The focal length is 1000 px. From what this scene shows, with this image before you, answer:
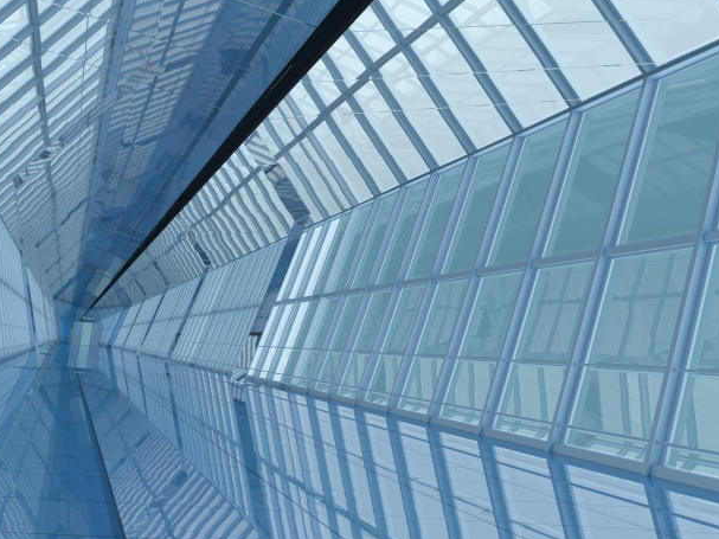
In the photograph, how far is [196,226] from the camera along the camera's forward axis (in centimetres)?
2650

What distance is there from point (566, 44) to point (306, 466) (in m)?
5.04

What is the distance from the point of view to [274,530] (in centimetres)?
511

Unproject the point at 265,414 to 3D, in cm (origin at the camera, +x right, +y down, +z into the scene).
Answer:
(-126, 186, 1427)

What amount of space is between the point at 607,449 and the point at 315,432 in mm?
26699

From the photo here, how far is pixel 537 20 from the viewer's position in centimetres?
914

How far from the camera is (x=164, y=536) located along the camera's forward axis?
470 cm

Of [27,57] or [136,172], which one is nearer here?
[27,57]

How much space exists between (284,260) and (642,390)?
54.6 ft

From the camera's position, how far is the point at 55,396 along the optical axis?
1413cm

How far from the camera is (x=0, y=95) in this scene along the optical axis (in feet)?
49.6

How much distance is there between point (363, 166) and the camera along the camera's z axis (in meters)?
18.2

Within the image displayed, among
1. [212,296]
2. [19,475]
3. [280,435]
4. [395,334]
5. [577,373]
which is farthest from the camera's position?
[212,296]

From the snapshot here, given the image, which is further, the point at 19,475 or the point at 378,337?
the point at 378,337

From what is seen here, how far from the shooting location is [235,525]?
514 cm

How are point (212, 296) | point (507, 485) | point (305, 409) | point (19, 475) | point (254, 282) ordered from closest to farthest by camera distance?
point (19, 475) → point (507, 485) → point (305, 409) → point (254, 282) → point (212, 296)

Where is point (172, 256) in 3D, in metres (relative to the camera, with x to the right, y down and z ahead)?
(-6.82, -0.50, 37.32)

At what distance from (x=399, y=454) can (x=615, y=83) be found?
5815mm

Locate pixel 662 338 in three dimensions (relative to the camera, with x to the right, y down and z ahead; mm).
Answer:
(11092, 2330, 38850)

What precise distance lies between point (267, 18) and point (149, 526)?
16.8 feet

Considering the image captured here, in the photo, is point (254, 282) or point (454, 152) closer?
point (454, 152)

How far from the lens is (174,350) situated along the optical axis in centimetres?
4398

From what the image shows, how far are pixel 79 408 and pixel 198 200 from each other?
29.3ft
